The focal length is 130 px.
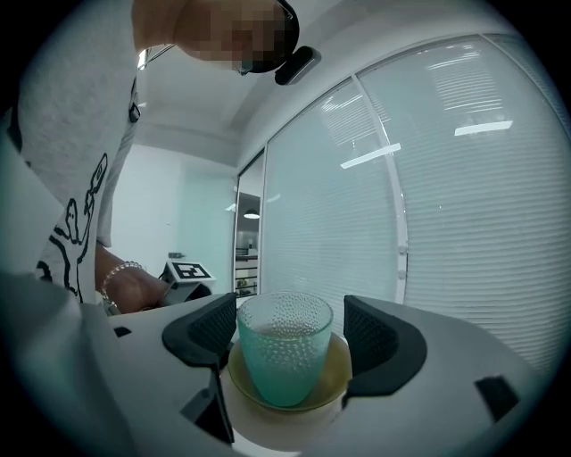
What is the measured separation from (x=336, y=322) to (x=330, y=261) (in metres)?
0.350

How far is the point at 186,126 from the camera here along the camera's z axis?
1617mm

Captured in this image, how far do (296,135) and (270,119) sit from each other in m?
0.718

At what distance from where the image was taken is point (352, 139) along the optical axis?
0.660 m

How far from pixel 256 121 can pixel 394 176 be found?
6.989 ft

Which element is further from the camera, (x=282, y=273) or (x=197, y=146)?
(x=197, y=146)

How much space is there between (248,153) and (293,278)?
180.0cm

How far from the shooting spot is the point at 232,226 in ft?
6.446

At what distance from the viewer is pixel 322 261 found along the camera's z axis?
763 mm

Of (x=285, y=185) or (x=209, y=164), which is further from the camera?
(x=209, y=164)

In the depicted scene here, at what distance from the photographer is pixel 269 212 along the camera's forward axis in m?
1.214

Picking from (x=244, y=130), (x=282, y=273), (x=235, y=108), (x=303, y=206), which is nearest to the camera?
(x=303, y=206)

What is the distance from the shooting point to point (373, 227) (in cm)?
56.8

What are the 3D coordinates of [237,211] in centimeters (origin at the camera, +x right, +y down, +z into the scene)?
(-77.4, -26.4, 205.7)

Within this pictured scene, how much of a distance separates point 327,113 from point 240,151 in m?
1.776

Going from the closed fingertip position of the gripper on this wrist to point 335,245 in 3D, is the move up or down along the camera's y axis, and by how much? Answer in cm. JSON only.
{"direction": "down", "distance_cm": 4.2}

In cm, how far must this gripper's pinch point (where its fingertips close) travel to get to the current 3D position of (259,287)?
126.3

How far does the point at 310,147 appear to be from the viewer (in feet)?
2.983

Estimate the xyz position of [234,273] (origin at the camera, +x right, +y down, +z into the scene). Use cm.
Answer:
(-78.7, 67.5, 189.5)

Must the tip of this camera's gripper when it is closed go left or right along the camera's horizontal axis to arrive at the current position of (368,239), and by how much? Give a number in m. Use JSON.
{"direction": "right", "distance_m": 0.397}

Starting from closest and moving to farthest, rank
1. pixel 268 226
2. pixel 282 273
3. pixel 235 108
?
pixel 282 273 → pixel 268 226 → pixel 235 108

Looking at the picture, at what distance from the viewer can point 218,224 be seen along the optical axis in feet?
6.041

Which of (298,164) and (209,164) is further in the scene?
(209,164)

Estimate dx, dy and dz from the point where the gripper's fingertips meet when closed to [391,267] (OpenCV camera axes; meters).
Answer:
(0.459, 0.114, 0.379)

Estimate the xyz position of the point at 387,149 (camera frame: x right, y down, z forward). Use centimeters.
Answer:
(49.8, -39.0, 51.5)

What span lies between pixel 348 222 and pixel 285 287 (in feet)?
2.163

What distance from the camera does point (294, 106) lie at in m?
1.067
